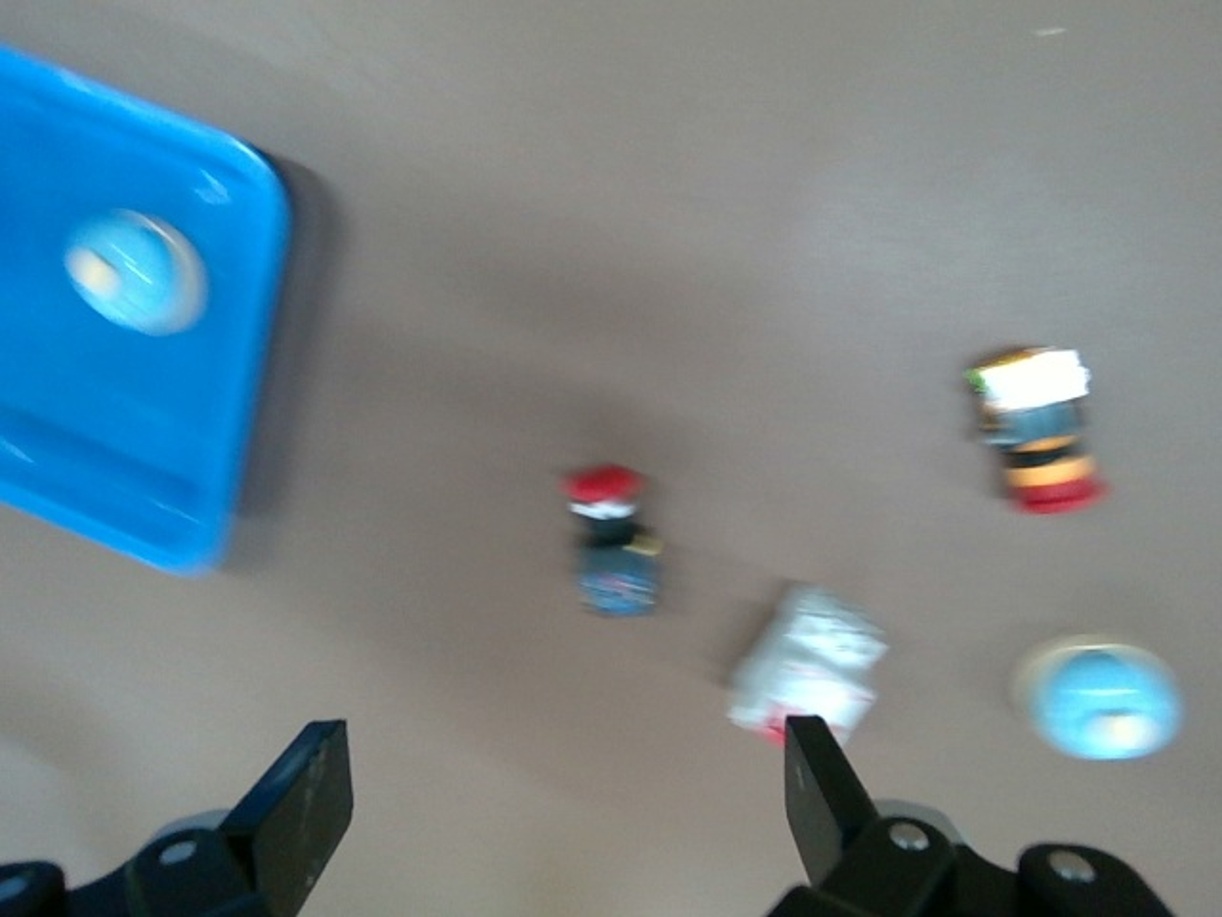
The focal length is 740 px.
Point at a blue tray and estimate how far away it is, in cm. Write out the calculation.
Pixel: (125, 425)
Opposite edges: (145, 102), (145, 560)
Apparent span = 560 - 102 = 458 px
Real span: about 26.6 cm
Depth = focal length * real span / apparent span = 740 * 26.6 / 458 = 43.0 cm
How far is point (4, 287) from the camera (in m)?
0.458
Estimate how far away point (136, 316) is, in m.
0.412
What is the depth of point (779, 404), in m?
0.391
